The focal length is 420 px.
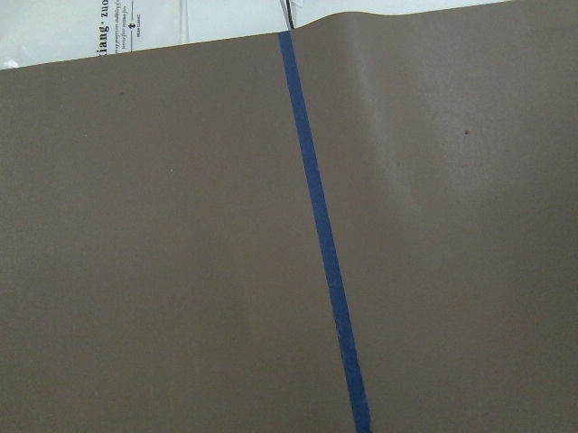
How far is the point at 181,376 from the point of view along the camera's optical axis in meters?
0.26

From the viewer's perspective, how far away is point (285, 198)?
30.0cm

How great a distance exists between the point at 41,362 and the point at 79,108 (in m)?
0.19

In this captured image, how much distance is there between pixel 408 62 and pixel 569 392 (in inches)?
10.15

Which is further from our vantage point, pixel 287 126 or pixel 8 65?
pixel 8 65

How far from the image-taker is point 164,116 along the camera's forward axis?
0.32 metres

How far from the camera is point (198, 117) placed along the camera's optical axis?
321mm

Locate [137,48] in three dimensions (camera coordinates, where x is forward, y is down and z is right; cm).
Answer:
(45.5, -18.6, -16.5)

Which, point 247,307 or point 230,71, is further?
point 230,71

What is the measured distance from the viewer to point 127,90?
32.9 cm

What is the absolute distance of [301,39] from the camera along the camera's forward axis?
0.34 meters

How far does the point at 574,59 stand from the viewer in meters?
0.34

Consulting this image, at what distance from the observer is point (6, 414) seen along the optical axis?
0.839ft

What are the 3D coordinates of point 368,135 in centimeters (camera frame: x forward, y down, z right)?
(31.5, -6.2, 6.0)

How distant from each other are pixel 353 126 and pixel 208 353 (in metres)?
0.19

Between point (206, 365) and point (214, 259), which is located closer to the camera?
point (206, 365)

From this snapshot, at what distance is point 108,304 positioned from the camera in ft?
0.91

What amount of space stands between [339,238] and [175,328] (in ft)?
0.41

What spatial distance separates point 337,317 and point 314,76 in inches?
7.34

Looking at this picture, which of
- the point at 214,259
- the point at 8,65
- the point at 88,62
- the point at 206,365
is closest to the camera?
the point at 206,365

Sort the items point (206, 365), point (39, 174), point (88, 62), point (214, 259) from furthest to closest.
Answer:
1. point (88, 62)
2. point (39, 174)
3. point (214, 259)
4. point (206, 365)

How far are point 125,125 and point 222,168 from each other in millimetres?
84

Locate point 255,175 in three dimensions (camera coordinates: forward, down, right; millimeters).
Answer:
(306, -32, -25)
